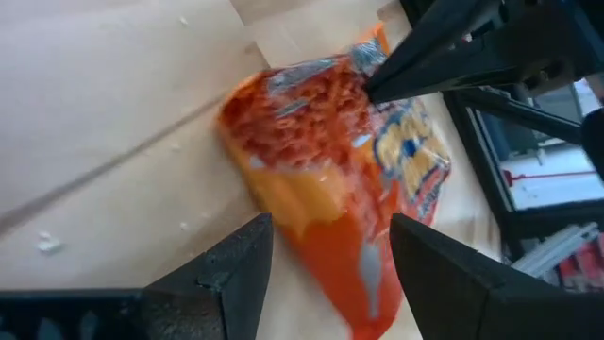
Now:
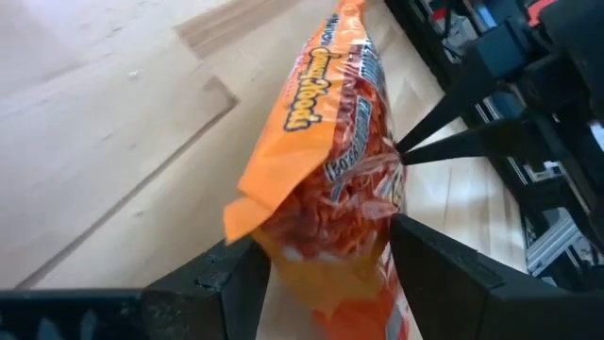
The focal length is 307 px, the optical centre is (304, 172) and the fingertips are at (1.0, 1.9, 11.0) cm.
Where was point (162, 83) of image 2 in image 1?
[208, 34]
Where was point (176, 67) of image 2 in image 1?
[222, 25]
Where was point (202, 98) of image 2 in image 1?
[242, 60]
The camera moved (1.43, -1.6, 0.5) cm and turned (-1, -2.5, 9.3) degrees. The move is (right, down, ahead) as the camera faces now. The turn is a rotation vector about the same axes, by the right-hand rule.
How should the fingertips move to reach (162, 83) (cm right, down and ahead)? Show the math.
Same point in image 1: (208, 34)
Lens distortion: small
Corrected for the turn = (208, 34) rotated by (1, 2.5, -9.3) degrees = (201, 46)
Parallax in x = 201 − 162 = 39 px
Pixels from centre = 201 − 304 = -103 px
Depth = (focal length × move right − pixels from centre × move ahead) ÷ parallax = (307 × 1.43 − (-103) × 0.5) ÷ 39 = (439.01 − (-51.5)) ÷ 39 = 490.51 ÷ 39 = 12.6 cm
Right of the camera = (x − centre x) × depth ÷ focal length = (162 − 304) × 12.6 ÷ 307 = -5.8 cm
Down from the camera = (y − centre y) × depth ÷ focal length = (83 − 172) × 12.6 ÷ 307 = -3.7 cm
From the fingertips = (right, down, depth) − fingertips = (-5.8, -3.7, 12.6) − (1.0, 1.9, 11.0) = (-6.8, -5.6, 1.6) cm
Between the fingers? no
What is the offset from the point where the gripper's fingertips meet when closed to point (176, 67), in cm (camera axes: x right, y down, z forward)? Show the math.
Same point in image 1: (222, 25)
Lens distortion: small
Corrected for the turn = (222, 25) rotated by (1, 2.5, -9.3) degrees = (213, 34)
Parallax in x = 213 − 176 = 37 px
Pixels from centre = 213 − 304 = -91 px
Depth = (focal length × move right − pixels from centre × move ahead) ÷ parallax = (307 × 1.43 − (-91) × 0.5) ÷ 37 = (439.01 − (-45.5)) ÷ 37 = 484.51 ÷ 37 = 13.1 cm
Right of the camera = (x − centre x) × depth ÷ focal length = (176 − 304) × 13.1 ÷ 307 = -5.5 cm
Down from the camera = (y − centre y) × depth ÷ focal length = (67 − 172) × 13.1 ÷ 307 = -4.5 cm
From the fingertips = (right, down, depth) − fingertips = (-5.5, -4.5, 13.1) − (1.0, 1.9, 11.0) = (-6.5, -6.4, 2.1) cm
Between the fingers? no
